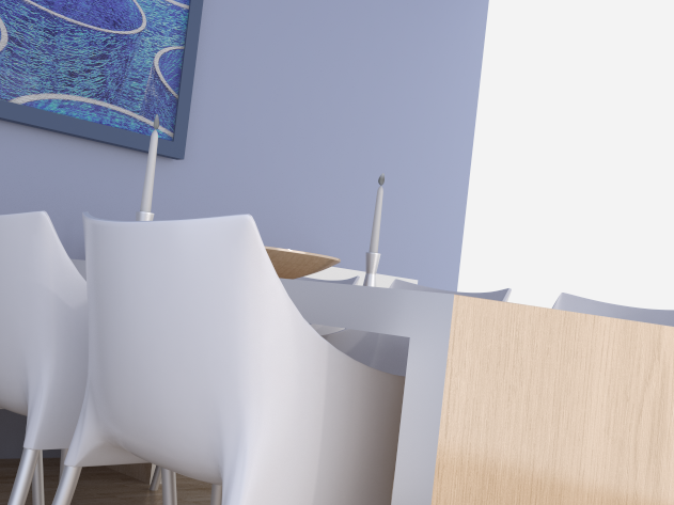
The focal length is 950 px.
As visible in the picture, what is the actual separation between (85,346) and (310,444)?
58 cm

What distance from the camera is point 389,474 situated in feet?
4.87

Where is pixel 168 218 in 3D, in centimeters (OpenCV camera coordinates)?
(-68, -14, 378)

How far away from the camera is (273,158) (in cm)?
417

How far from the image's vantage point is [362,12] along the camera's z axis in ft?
14.9

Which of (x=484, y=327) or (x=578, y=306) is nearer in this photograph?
(x=484, y=327)

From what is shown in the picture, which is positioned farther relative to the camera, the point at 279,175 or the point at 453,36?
the point at 453,36

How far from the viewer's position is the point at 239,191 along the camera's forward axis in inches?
159

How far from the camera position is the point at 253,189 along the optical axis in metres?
4.09

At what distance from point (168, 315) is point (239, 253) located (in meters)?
0.15

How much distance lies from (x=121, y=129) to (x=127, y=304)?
2.28 m

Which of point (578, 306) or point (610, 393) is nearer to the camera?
point (610, 393)

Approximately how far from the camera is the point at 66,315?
1.70 meters

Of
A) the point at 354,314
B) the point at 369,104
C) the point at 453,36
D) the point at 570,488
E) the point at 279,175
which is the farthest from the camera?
the point at 453,36

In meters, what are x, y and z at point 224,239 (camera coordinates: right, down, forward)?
(-0.15, -0.02, 1.27)

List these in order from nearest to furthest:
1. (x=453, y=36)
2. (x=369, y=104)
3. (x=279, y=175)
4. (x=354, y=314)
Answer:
1. (x=354, y=314)
2. (x=279, y=175)
3. (x=369, y=104)
4. (x=453, y=36)

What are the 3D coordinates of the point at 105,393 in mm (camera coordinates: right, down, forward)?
(-363, 221, 1461)

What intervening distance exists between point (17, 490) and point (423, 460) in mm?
770

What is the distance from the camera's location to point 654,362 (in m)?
1.72

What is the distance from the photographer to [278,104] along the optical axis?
4.17 metres

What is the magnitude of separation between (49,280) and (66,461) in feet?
1.10

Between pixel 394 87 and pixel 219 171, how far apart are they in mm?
1185

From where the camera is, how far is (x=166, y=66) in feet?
12.0
